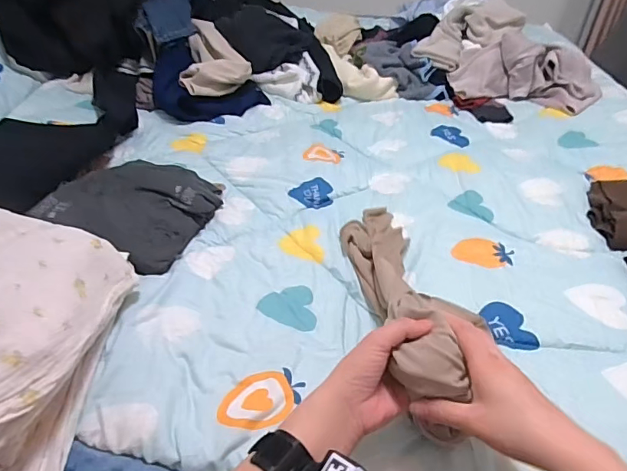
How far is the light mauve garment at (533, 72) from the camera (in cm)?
119.1
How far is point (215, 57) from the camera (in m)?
1.120
